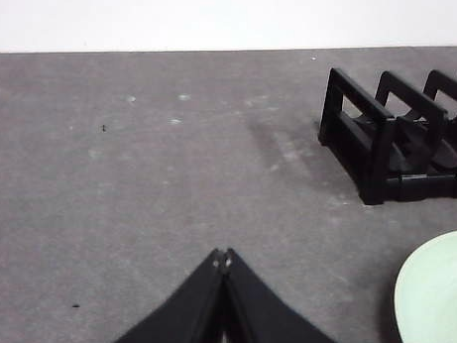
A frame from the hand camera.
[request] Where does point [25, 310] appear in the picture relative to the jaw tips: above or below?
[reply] below
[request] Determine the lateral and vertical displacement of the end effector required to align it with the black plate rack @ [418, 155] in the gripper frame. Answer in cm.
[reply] right: 16.5 centimeters, then down: 4.7 centimeters
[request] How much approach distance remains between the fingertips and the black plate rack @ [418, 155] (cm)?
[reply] about 24.6 centimeters
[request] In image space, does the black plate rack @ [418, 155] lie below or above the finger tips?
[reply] above
